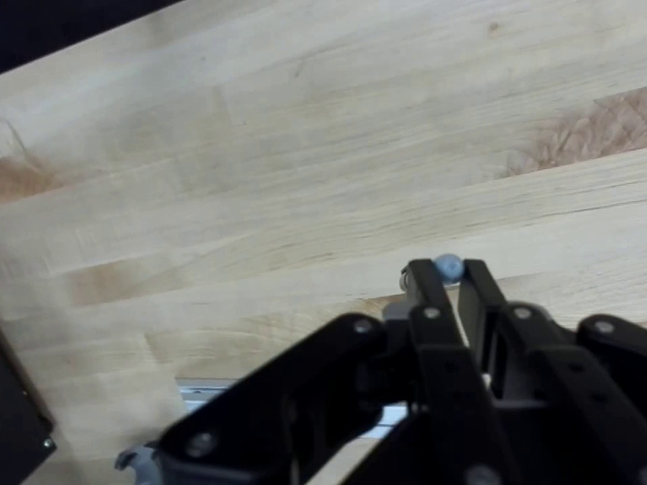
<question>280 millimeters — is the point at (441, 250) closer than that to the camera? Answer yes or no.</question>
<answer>No</answer>
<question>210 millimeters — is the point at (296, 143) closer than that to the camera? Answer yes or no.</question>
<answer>No</answer>
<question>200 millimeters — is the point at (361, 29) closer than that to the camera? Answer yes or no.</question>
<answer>No</answer>
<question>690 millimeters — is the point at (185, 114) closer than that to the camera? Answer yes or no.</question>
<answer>Yes</answer>
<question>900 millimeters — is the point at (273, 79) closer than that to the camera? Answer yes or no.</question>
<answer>Yes</answer>
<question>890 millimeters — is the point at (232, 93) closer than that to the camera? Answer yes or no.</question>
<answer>Yes</answer>
